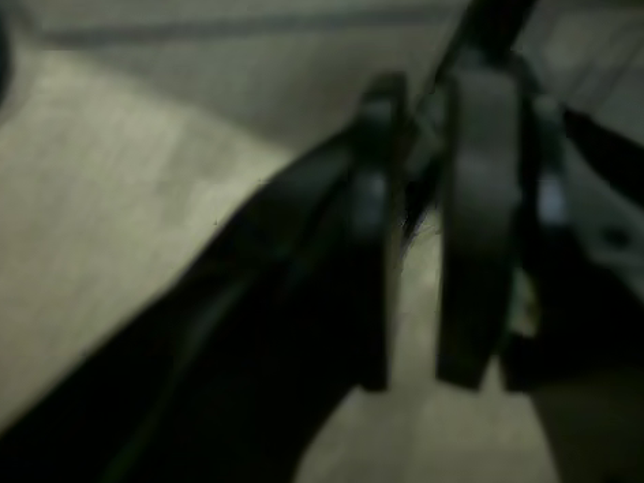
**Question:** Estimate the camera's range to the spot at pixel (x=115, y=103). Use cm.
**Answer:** 82.6 centimeters

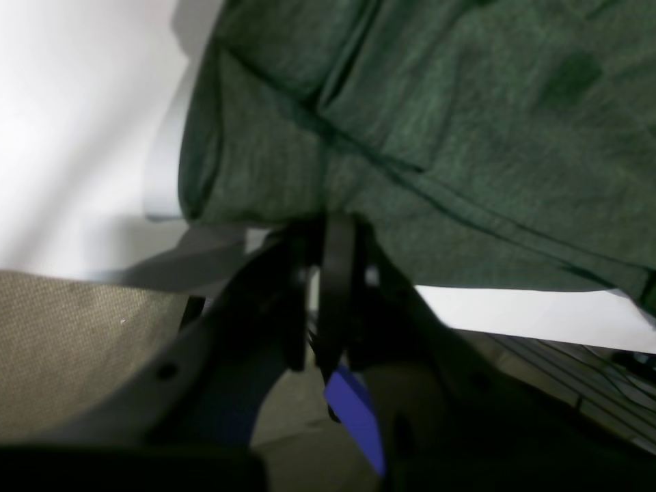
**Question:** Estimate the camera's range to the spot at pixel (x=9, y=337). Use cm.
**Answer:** 69.3 centimeters

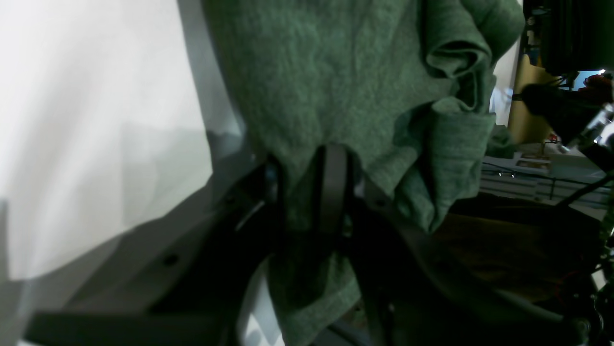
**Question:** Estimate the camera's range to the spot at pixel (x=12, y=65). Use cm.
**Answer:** 5.6 centimeters

